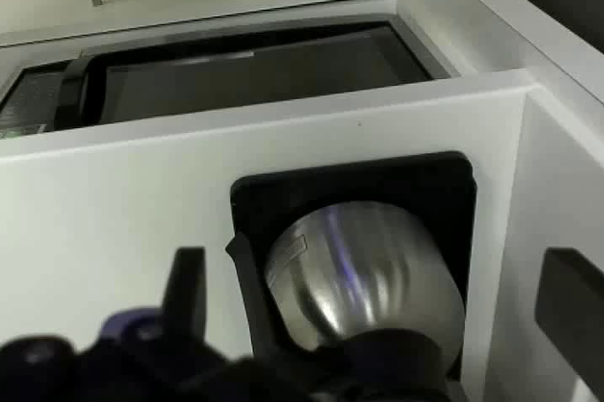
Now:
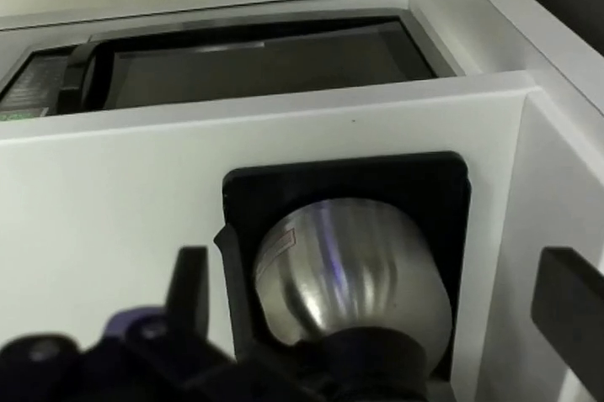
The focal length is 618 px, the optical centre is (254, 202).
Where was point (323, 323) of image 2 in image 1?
[340, 327]
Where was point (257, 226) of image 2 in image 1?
[265, 233]
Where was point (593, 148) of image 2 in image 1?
[599, 141]
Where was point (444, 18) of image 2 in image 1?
[434, 20]
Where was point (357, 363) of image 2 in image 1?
[377, 366]
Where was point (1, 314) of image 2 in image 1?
[6, 334]
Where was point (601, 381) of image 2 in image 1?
on the gripper
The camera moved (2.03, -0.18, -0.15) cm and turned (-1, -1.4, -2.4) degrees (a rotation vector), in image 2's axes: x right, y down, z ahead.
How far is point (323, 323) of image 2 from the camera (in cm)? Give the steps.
Match in image 1: (340, 327)
Lens distortion: small
With the camera's turn undone = (340, 327) rotated by (1, 1.4, 2.4) degrees = (350, 320)
Parallax in x = 350 - 323 = 27 px
Pixels from centre = 350 - 254 = 96 px
Depth = (focal length · move right - pixels from centre · move ahead) / parallax = (618 · 2.03 - 96 · (-0.15)) / 27 = (1254.54 - (-14.4)) / 27 = 1268.94 / 27 = 47.0 cm
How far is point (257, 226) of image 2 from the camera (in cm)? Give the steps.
Match in image 1: (265, 233)
Lens distortion: small
With the camera's turn undone = (265, 233) rotated by (1, 1.4, 2.4) degrees = (279, 223)
Parallax in x = 279 - 257 = 22 px
Pixels from centre = 279 - 254 = 25 px
Depth = (focal length · move right - pixels from centre · move ahead) / parallax = (618 · 2.03 - 25 · (-0.15)) / 22 = (1254.54 - (-3.75)) / 22 = 1258.29 / 22 = 57.2 cm
